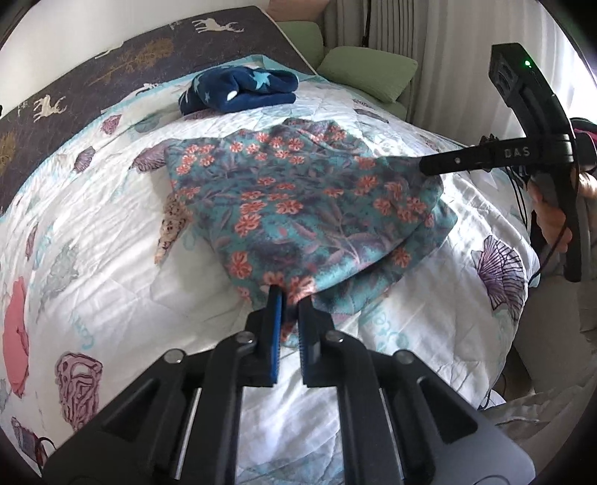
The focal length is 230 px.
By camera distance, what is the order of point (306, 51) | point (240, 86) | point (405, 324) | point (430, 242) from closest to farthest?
point (405, 324), point (430, 242), point (240, 86), point (306, 51)

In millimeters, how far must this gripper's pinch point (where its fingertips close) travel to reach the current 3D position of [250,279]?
28

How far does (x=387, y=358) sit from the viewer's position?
0.069 metres

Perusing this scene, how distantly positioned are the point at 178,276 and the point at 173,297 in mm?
22

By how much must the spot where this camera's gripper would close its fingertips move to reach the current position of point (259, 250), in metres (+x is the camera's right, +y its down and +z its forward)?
(-0.018, -0.026, 0.015)

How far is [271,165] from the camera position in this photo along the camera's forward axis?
0.243 meters

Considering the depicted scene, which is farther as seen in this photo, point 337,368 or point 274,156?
point 274,156

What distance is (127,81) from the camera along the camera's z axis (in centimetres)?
64.0

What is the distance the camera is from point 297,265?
129 mm

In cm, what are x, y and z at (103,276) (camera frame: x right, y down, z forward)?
(-20.2, 4.4, 18.7)

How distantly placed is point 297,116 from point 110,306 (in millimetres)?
424

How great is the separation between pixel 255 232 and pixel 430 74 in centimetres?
130.9

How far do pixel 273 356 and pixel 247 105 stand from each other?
0.485 metres

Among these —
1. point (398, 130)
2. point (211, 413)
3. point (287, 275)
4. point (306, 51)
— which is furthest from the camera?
point (306, 51)

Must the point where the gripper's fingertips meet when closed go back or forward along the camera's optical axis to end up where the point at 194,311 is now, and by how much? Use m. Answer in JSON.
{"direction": "forward", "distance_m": 0.032}

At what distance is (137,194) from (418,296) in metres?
0.358

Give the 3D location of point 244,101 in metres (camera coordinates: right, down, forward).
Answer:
(-0.093, -0.285, 0.419)

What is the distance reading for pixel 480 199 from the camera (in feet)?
0.749

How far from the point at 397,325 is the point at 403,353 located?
99mm

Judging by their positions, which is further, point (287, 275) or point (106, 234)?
point (106, 234)

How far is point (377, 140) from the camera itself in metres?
0.336

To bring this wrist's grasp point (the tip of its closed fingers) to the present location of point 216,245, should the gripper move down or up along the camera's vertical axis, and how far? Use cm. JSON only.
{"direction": "up", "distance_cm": 2.8}

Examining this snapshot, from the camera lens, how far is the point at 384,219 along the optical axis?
169mm

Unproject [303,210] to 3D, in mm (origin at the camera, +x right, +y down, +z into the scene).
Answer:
(11, -19, 171)

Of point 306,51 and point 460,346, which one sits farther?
point 306,51

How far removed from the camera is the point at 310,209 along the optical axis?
172mm

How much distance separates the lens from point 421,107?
975 mm
